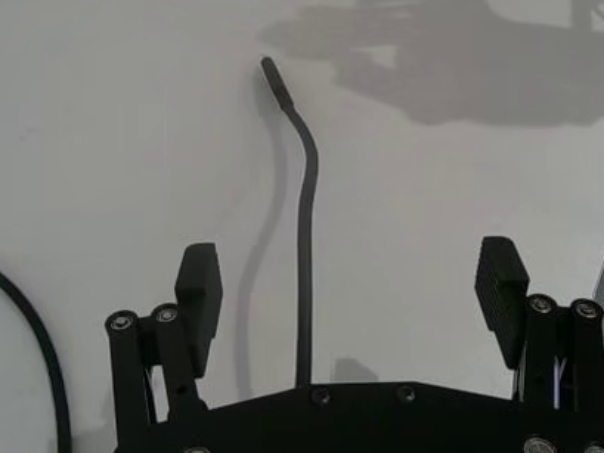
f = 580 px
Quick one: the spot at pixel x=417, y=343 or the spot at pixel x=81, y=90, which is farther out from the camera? the spot at pixel x=81, y=90
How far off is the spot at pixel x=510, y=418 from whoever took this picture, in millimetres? 104 mm
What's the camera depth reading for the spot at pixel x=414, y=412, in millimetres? 106 mm
